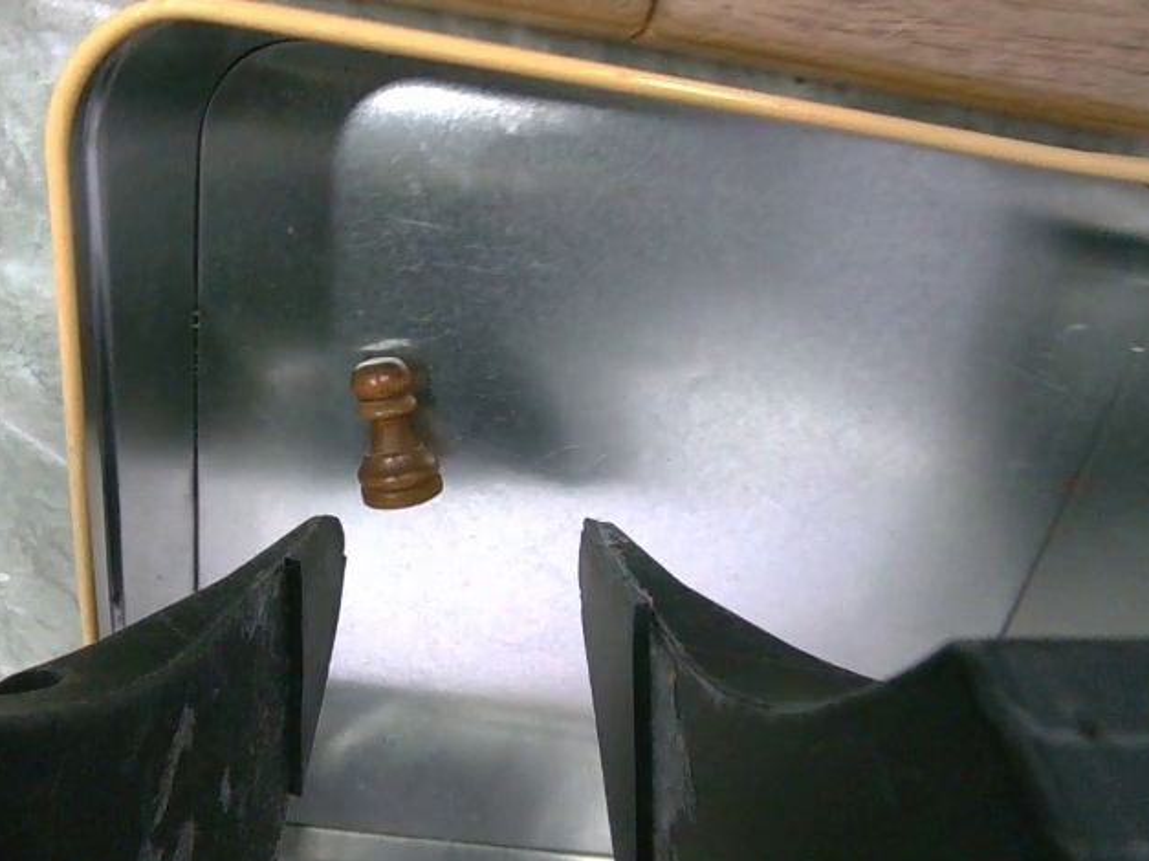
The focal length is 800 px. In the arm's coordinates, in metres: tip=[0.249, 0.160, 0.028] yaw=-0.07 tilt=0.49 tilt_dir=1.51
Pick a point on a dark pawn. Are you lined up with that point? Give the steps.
Dark pawn: pixel (396, 436)
Going straight down, the gripper lands at: (465, 487)
Error right in the picture ≈ -0.013 m
Error up in the picture ≈ 0.015 m
Picture right, in the arm's axes = (cos(yaw), sin(yaw)) = (cos(-0.07), sin(-0.07)) = (0.998, -0.070)
Picture up, in the arm's axes = (-sin(yaw), cos(yaw)) = (0.070, 0.998)
Move = error right * picture right + error up * picture up = -0.013 * (0.998, -0.070) + 0.015 * (0.070, 0.998) = (-0.012, 0.016) m
Goal = tip + move = (0.249, 0.160) + (-0.012, 0.016) = (0.237, 0.176) m
Distance to move = sqrt((-0.012)^2 + 0.016^2) = 0.02000 m
Lined up (within 0.02 m)? 0.02000 >= 0.02, so no
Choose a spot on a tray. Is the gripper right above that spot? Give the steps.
Tray: pixel (74, 367)
Going straight down, the gripper lands at: (465, 487)
Error right in the picture ≈ -0.048 m
Error up in the picture ≈ 0.044 m
Picture right, in the arm's axes = (cos(yaw), sin(yaw)) = (cos(-0.07), sin(-0.07)) = (0.998, -0.070)
Picture up, in the arm's axes = (-sin(yaw), cos(yaw)) = (0.070, 0.998)
Move = error right * picture right + error up * picture up = -0.048 * (0.998, -0.070) + 0.044 * (0.070, 0.998) = (-0.045, 0.047) m
Goal = tip + move = (0.249, 0.160) + (-0.045, 0.047) = (0.204, 0.207) m
Distance to move = sqrt((-0.045)^2 + 0.047^2) = 0.065 m
Lined up (within 0.02 m)? 0.065 >= 0.02, so no
